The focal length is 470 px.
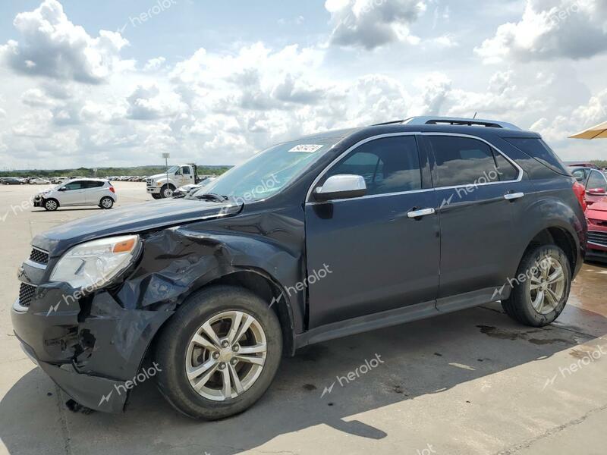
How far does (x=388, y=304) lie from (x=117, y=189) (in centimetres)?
4645

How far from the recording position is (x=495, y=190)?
4.01 meters

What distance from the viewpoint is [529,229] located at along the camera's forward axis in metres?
4.16

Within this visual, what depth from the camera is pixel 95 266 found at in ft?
8.54

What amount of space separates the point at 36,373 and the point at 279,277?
6.79ft

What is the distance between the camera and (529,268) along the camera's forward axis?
13.9 feet

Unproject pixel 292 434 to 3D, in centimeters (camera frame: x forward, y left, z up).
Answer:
(268, 6, -119)

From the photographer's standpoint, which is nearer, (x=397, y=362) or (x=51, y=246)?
(x=51, y=246)

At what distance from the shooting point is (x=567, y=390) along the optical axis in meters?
3.20

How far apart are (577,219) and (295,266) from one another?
3120mm

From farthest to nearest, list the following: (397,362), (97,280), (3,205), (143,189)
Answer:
(143,189) > (3,205) > (397,362) > (97,280)

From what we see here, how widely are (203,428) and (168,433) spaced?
198 millimetres

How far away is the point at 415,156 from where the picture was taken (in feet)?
12.1

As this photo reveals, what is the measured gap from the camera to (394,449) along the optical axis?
2.52 meters

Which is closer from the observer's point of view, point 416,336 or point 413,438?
point 413,438

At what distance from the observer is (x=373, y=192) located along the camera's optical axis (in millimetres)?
3434

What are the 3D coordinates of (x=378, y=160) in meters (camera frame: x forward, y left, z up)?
(3.54, -0.57, 0.51)

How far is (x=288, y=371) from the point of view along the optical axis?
3.53 metres

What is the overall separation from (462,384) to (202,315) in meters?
1.89

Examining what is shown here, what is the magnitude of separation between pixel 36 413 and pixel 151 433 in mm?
823

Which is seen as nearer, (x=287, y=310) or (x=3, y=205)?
(x=287, y=310)

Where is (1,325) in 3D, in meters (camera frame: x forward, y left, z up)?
(4.53, 2.92, -0.95)

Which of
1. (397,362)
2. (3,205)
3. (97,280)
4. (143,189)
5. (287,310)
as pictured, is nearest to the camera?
(97,280)
